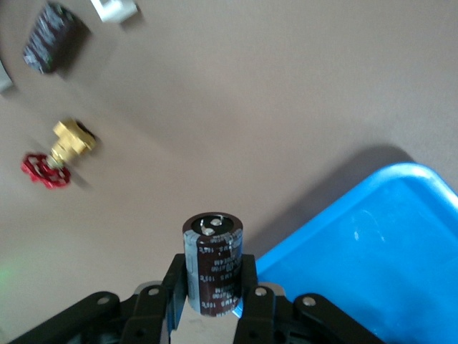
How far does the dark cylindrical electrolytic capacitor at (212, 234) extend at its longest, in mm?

Approx. 52 millimeters

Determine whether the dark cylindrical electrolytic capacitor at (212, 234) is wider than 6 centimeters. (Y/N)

N

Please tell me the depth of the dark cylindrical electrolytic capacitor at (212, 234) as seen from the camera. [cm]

Approx. 13.2 centimeters

